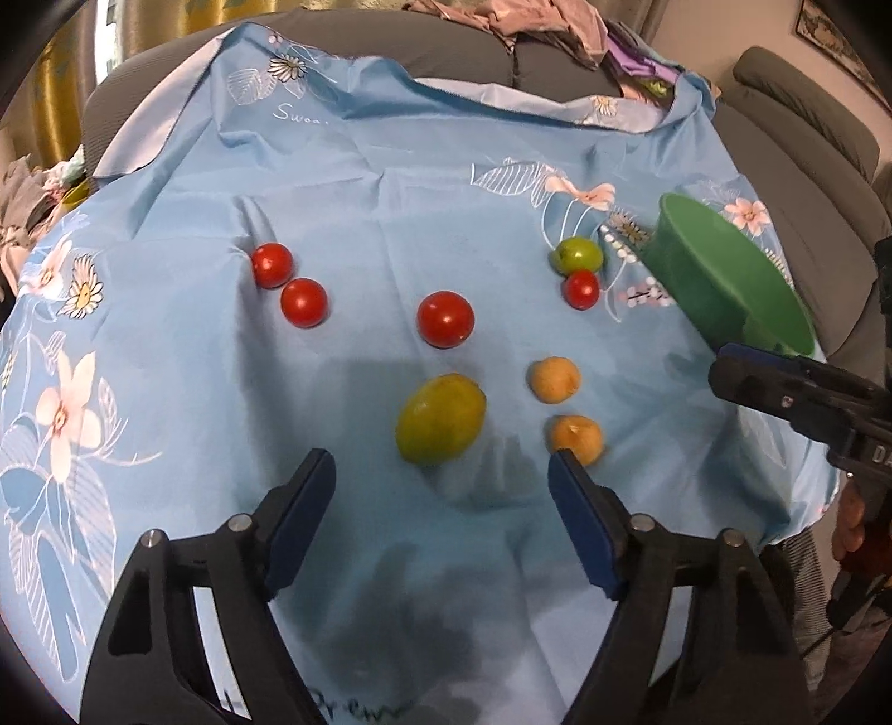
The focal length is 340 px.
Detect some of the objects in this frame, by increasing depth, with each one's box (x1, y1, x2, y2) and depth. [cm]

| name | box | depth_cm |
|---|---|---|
| green lime | [395, 373, 487, 466] | 13.8 |
| small orange fruit | [549, 415, 604, 466] | 15.2 |
| small orange fruit | [529, 356, 581, 404] | 17.1 |
| red cherry tomato | [280, 278, 328, 328] | 17.2 |
| red cherry tomato | [417, 291, 474, 349] | 17.7 |
| red cherry tomato | [251, 243, 294, 289] | 18.3 |
| red cherry tomato | [562, 269, 600, 310] | 22.4 |
| green lime | [549, 236, 604, 277] | 23.3 |

